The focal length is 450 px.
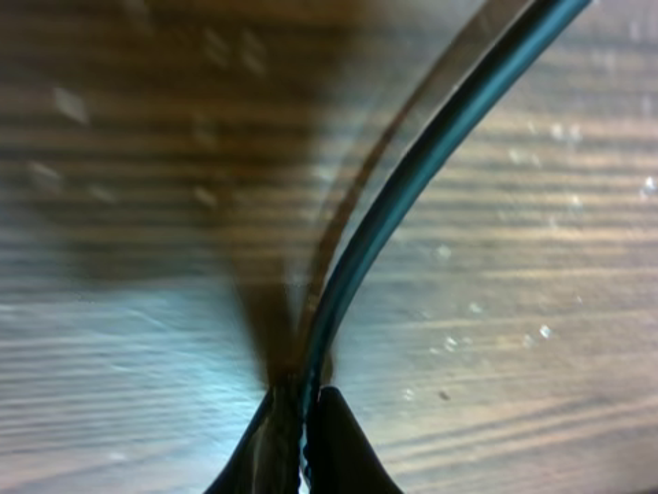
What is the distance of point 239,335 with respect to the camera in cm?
8.3

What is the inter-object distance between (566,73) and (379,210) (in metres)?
0.032

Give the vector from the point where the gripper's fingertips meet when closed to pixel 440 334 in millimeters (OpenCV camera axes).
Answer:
(27, -16, 0)

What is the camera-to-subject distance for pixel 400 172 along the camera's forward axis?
66 mm

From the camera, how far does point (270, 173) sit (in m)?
0.064

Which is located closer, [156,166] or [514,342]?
[156,166]

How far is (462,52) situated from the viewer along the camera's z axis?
0.190 ft

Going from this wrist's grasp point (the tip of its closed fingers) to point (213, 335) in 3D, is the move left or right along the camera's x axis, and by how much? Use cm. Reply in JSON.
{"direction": "left", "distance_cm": 1.8}

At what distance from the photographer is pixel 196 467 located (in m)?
0.110

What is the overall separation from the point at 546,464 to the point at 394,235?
0.411 feet

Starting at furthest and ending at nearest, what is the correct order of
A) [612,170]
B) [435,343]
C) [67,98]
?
[435,343] > [612,170] > [67,98]

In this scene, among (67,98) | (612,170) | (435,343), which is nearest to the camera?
(67,98)

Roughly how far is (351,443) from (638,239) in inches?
2.68

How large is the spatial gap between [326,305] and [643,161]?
59 mm

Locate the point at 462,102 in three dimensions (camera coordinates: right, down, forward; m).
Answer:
(0.018, -0.020, 0.061)

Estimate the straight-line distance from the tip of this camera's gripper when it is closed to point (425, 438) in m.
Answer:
0.045

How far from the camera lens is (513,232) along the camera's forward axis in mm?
80

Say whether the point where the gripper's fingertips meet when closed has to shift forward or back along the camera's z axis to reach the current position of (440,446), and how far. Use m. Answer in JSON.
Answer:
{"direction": "forward", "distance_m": 0.034}

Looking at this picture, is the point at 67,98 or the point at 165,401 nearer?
the point at 67,98

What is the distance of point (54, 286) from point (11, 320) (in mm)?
11

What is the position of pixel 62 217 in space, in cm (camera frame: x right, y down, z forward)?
(-3.8, -0.4, 6.1)

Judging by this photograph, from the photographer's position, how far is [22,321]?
0.234ft

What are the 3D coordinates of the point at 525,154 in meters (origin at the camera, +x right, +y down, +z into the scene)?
(0.031, -0.014, 0.070)

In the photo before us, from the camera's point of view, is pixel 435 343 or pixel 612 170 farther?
pixel 435 343

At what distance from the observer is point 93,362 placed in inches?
3.16

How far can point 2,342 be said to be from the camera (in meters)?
0.073

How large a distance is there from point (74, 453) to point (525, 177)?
10.9 centimetres
